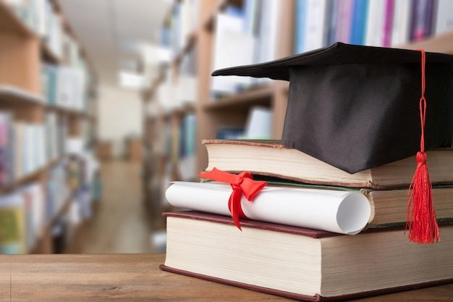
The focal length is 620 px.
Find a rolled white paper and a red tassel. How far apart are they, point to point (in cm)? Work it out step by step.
Rolled white paper: pixel (280, 205), depth ≈ 65.7 cm
Red tassel: pixel (422, 190), depth ≈ 65.9 cm
Difference across the image ≈ 15.1 cm
Depth difference = 65.9 - 65.7 = 0.2 cm
Distance = √(difference across the image² + depth difference²) = √(15.1² + 0.2²) = 15.1 cm
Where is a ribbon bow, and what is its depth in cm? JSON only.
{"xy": [238, 190], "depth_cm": 68.9}
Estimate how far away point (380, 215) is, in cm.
66.5
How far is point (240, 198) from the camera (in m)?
0.691
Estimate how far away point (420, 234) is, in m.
0.650
